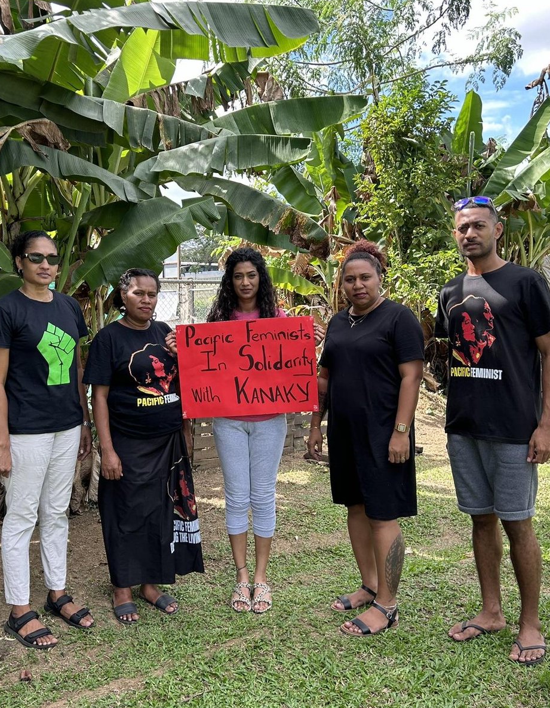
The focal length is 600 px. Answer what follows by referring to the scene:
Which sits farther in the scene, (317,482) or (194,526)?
(317,482)

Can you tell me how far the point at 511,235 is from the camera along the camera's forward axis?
947cm

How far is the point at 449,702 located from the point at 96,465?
348cm

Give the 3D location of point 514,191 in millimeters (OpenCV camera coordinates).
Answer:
(3103, -2101, 7780)

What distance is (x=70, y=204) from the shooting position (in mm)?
4746

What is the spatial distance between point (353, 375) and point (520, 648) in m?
1.53

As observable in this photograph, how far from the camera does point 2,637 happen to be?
124 inches

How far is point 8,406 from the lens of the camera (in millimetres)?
2983

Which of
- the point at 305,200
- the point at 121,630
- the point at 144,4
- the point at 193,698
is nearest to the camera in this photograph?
the point at 193,698

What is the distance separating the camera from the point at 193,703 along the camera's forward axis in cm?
257

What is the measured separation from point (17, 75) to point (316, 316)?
261 inches

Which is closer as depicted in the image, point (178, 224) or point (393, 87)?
point (178, 224)

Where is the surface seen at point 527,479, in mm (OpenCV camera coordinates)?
(1177, 587, 2805)

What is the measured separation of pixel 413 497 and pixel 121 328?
1.81m

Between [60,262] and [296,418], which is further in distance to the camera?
[296,418]

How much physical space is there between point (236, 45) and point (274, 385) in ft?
7.68

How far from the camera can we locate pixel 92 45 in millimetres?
4347

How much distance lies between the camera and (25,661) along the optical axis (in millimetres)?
2943

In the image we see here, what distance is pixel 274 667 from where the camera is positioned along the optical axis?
2.85m

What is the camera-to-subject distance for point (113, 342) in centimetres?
325

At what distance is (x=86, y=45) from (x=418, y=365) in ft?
9.40

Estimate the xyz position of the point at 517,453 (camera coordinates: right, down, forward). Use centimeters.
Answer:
(113, 47, 280)

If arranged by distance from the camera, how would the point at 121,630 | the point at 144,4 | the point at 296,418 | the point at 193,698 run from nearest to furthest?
the point at 193,698
the point at 121,630
the point at 144,4
the point at 296,418
